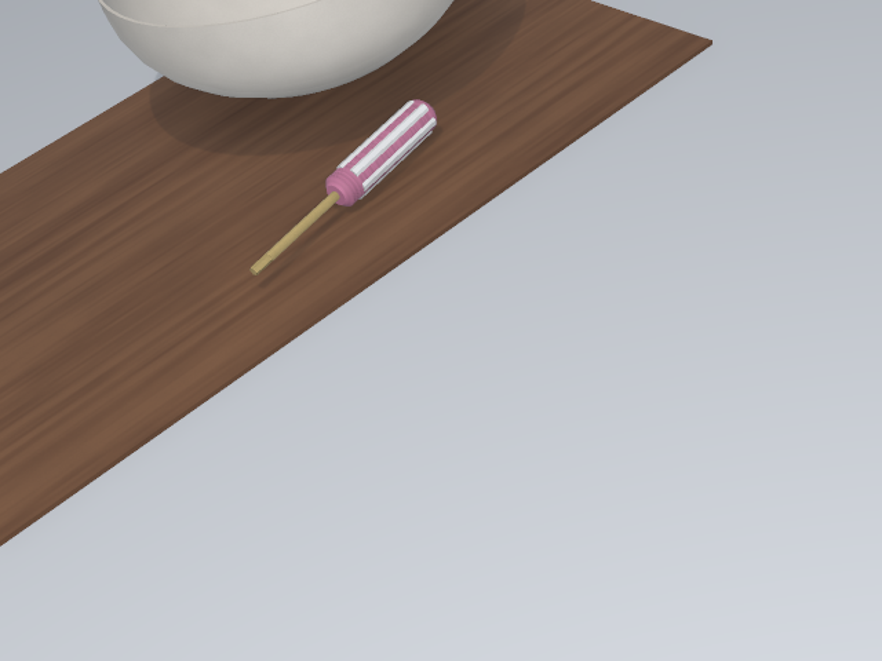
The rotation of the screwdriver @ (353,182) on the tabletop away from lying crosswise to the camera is 53°.
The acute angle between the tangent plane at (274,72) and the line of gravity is 24°.
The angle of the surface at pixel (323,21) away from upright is 4°.
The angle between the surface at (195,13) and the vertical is 51°.
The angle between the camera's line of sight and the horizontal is 39°.
